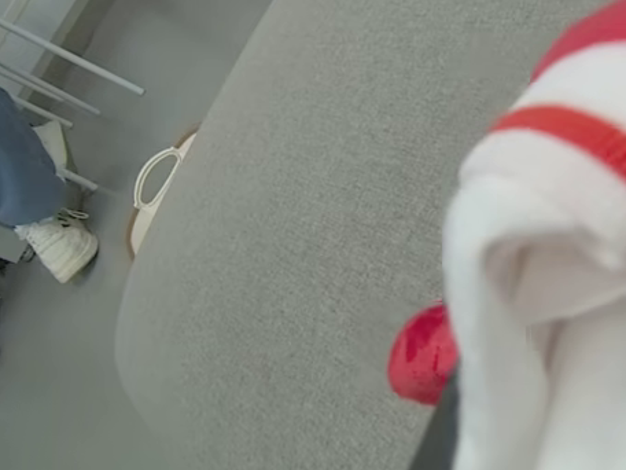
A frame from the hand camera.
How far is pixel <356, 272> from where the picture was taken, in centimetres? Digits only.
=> 30
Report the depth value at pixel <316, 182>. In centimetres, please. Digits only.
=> 36
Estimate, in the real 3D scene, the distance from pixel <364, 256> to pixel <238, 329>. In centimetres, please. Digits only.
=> 10
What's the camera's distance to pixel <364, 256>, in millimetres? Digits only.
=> 296
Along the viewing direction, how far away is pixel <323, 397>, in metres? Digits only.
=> 0.29
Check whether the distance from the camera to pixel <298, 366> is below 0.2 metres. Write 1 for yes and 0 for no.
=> 0
